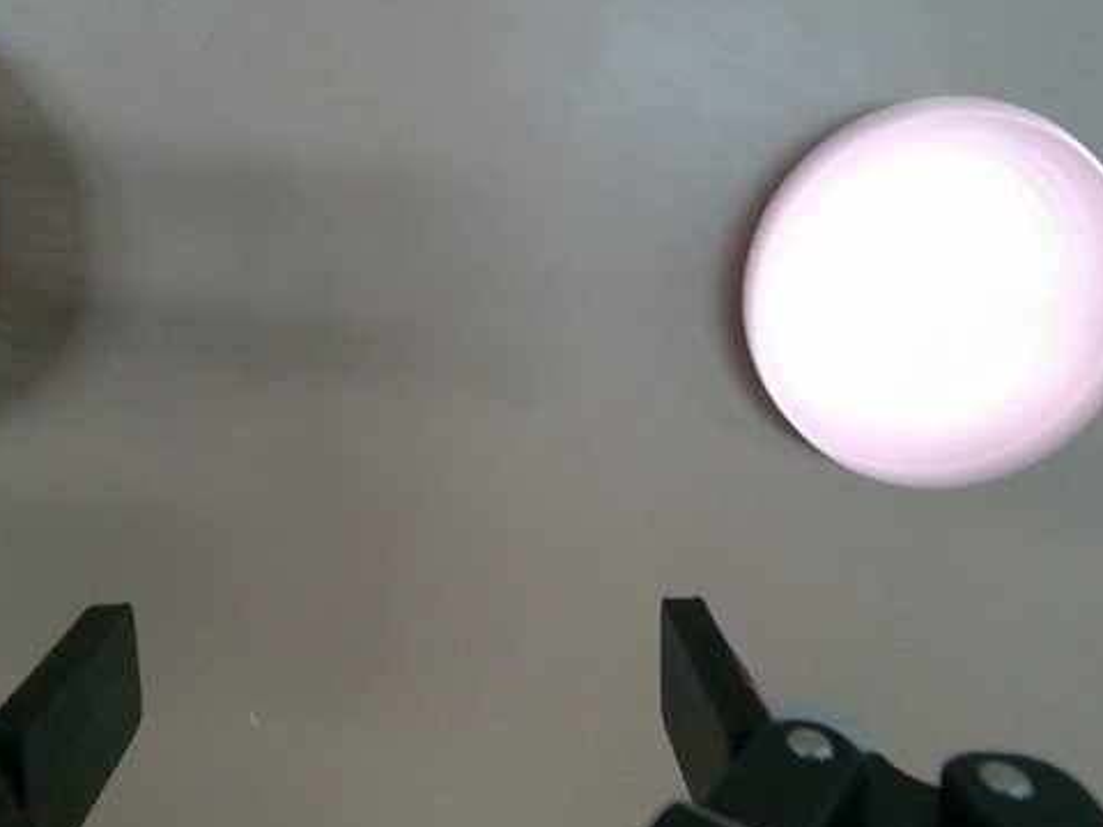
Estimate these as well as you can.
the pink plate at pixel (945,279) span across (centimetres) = 19.7
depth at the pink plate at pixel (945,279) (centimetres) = 46.0
